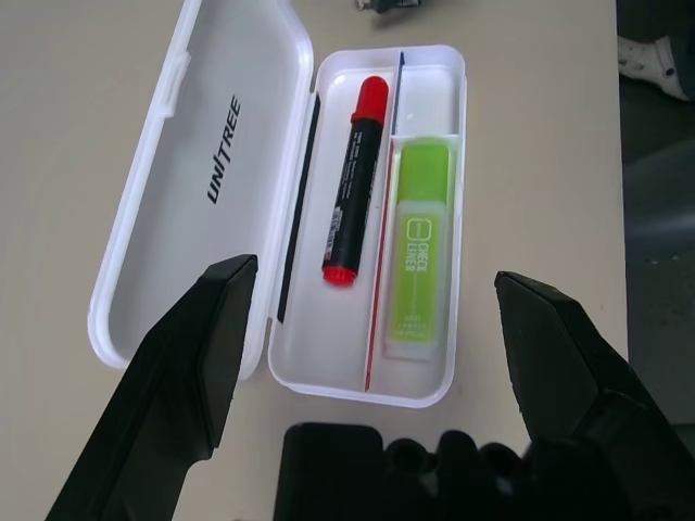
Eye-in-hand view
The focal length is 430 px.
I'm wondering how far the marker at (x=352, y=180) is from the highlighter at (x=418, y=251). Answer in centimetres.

The distance is about 5.2 centimetres.

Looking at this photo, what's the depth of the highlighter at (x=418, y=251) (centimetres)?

Estimated at 20.9 centimetres.

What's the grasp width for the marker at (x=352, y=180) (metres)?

Approximately 0.017 metres.

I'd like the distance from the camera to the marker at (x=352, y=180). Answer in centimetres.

Approximately 22.6 centimetres.

